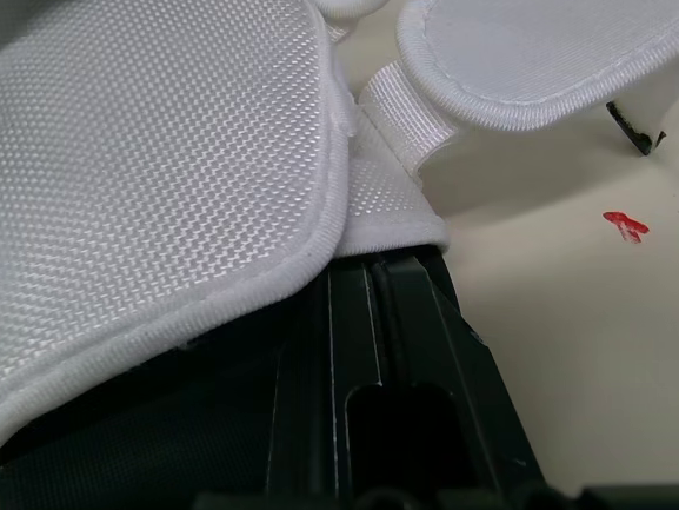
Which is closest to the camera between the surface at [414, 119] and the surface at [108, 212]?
The surface at [108, 212].
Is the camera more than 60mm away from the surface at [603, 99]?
Yes.
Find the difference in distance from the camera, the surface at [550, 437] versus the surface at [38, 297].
23mm.
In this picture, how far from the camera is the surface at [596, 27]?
82mm.
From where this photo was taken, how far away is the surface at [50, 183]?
73mm.
